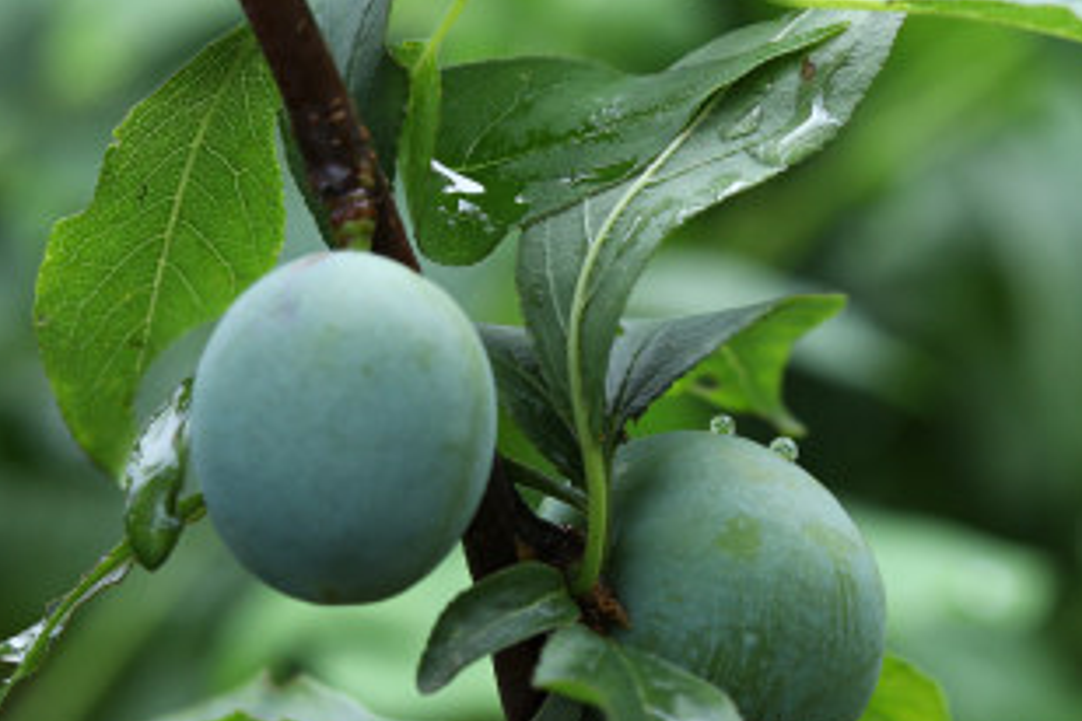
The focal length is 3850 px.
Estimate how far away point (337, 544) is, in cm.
33.8
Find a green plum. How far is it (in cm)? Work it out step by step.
Pixel: (341, 428)
Endpoints: (327, 603), (355, 253)
Span in the image = √((355 − 327)² + (603 − 253)²) = 351 px
Physical span ≈ 3.1 cm
Depth = focal length × physical span ÷ span in the image = 3850 × 3.1 ÷ 351 = 34.0 cm
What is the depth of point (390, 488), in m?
0.338
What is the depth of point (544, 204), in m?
0.366
